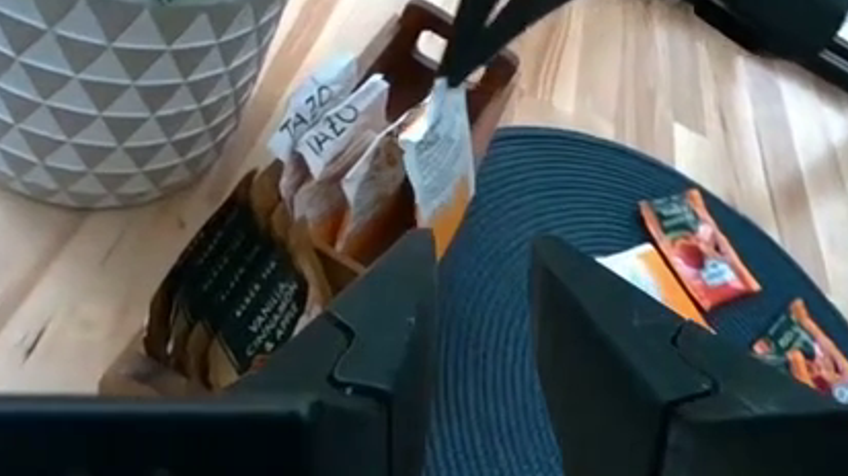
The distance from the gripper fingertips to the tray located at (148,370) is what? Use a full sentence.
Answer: Measured at the fingertips, my distance to the tray located at (148,370) is 13.6 centimetres.
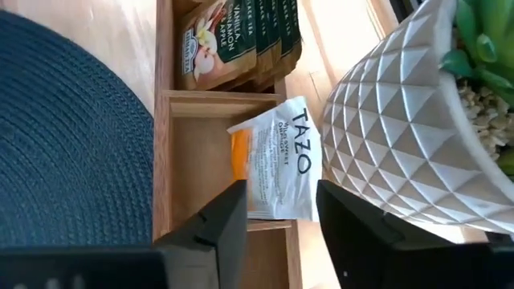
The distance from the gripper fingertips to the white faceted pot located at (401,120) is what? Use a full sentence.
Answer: Measured at the fingertips, my distance to the white faceted pot located at (401,120) is 5.9 centimetres.
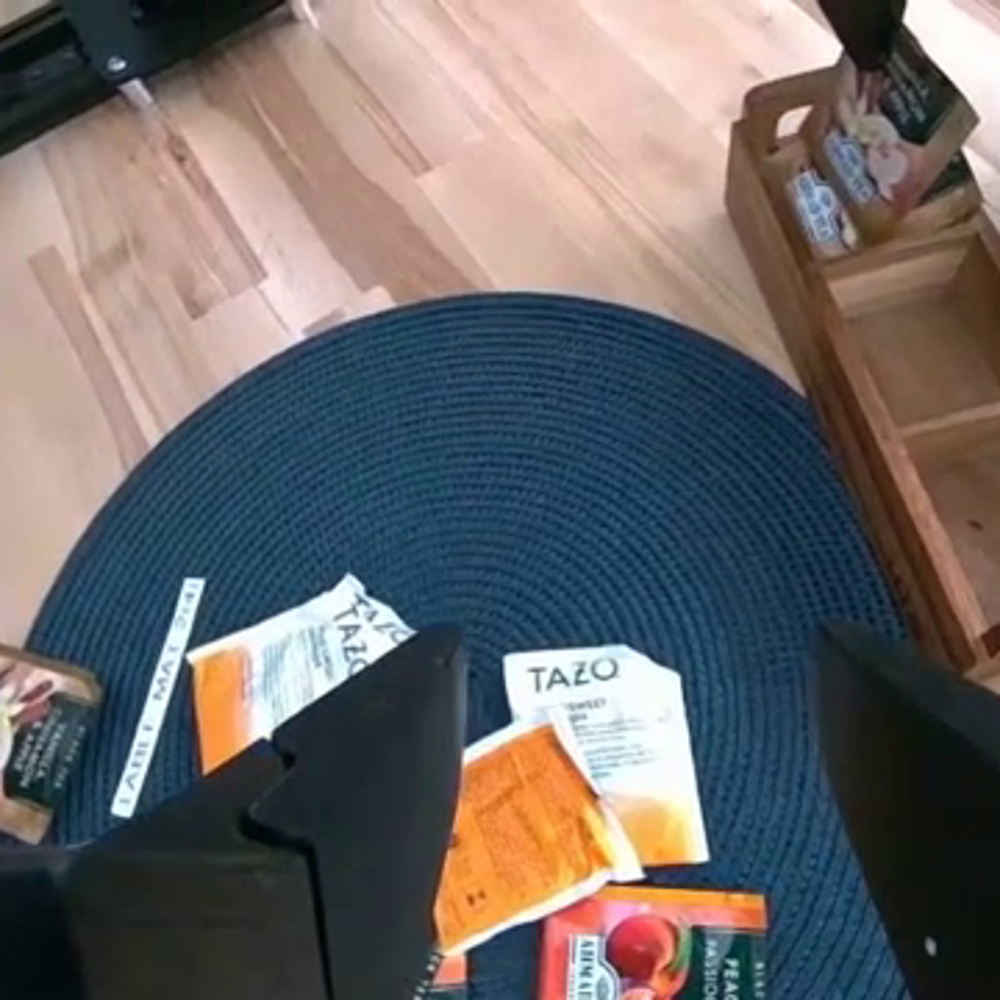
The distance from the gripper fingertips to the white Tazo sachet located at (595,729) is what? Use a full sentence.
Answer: Measured at the fingertips, my distance to the white Tazo sachet located at (595,729) is 22.8 centimetres.
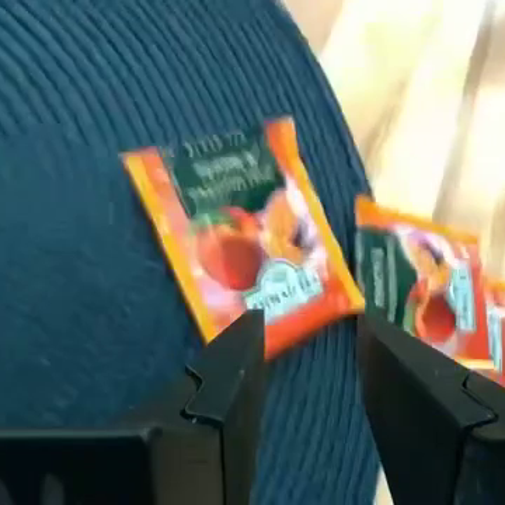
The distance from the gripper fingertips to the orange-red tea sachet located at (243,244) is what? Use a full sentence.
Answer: Measured at the fingertips, my distance to the orange-red tea sachet located at (243,244) is 5.5 centimetres.
